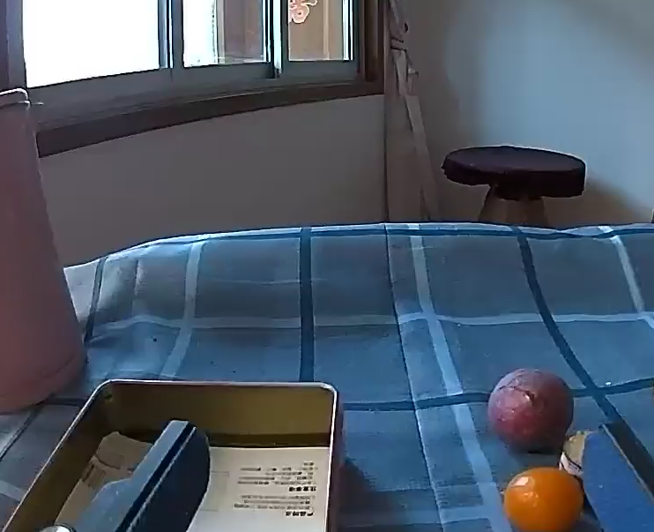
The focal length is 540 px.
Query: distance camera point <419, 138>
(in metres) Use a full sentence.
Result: Point <419, 138> is at a depth of 2.516 metres.
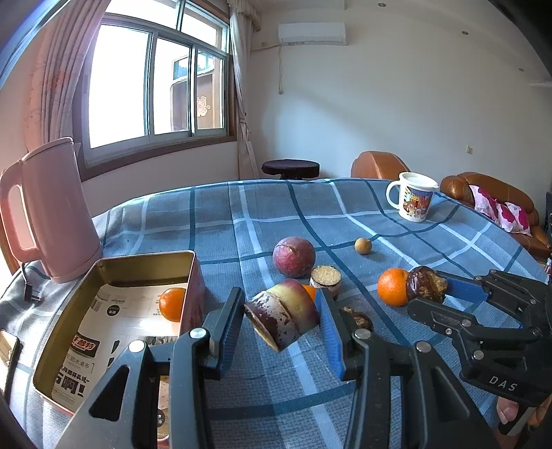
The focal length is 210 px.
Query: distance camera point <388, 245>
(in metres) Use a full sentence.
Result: Point <388, 245> is at a depth of 0.316 metres.
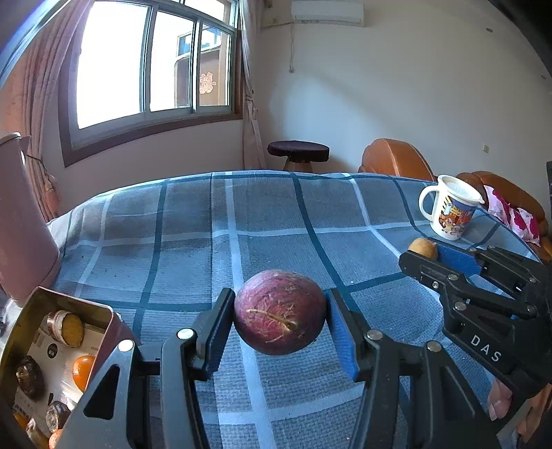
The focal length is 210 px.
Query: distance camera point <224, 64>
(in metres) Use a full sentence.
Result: Point <224, 64> is at a depth of 1.587 metres.
